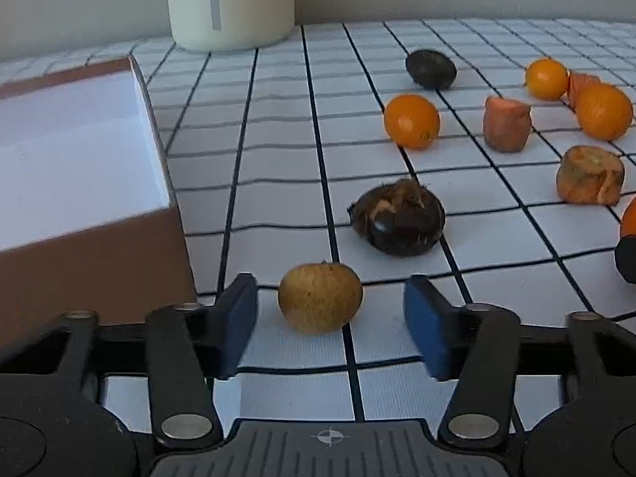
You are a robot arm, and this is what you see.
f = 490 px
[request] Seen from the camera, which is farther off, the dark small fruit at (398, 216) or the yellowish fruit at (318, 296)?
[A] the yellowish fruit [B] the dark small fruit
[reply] B
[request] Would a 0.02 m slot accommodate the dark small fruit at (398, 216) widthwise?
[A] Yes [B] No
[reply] B
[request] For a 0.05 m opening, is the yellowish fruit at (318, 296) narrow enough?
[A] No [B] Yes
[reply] B
